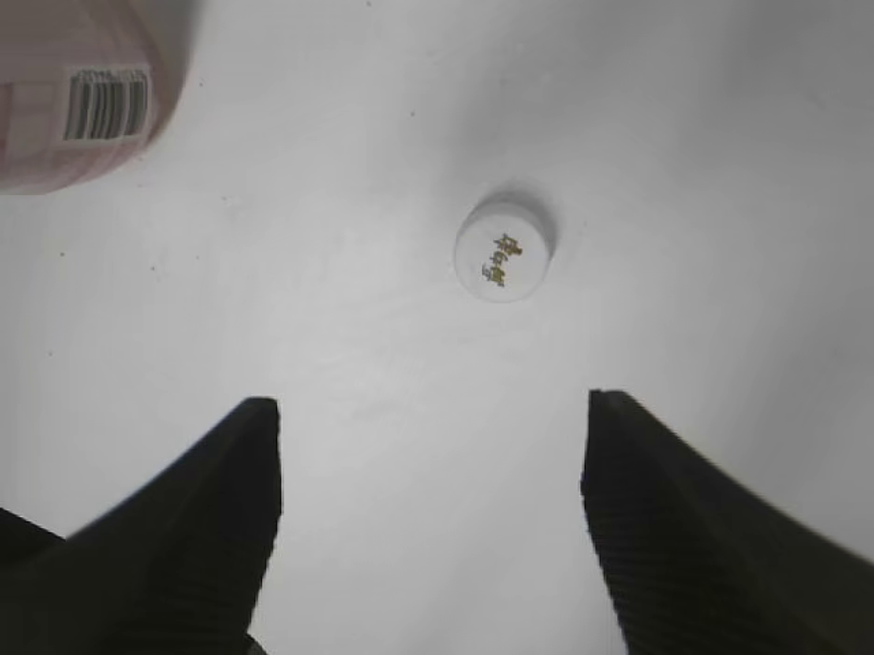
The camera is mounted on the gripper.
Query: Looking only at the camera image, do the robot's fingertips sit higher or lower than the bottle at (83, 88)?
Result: lower
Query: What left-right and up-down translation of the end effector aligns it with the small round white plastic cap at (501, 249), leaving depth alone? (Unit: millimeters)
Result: 19 right, 12 up
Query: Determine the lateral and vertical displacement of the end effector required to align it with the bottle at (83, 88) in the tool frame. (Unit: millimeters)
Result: 79 left, 54 up
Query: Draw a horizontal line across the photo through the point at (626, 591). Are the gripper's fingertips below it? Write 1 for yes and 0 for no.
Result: 0
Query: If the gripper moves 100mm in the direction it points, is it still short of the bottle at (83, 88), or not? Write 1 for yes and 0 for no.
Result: 0
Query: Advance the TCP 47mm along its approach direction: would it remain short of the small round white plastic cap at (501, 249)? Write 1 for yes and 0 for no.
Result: 1
